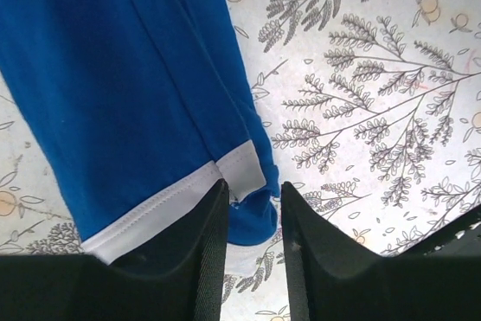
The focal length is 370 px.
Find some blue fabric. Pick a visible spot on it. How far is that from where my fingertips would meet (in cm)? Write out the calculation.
Where the fingertips would meet: pixel (256, 187), depth ≈ 14.9 cm
Blue fabric: pixel (99, 6), depth ≈ 16.3 cm
Ahead = object depth - fingertip depth = 16.3 - 14.9 = 1.4 cm
Right of the fingertips ≈ -6.9 cm
Down from the fingertips ≈ -7.8 cm
Distance = √(ahead² + right² + down²) = √(1.4² + (-6.9)² + (-7.8)²) = 10.5 cm
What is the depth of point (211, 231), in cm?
9.5
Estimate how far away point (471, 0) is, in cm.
19.0
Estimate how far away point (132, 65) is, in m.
0.167
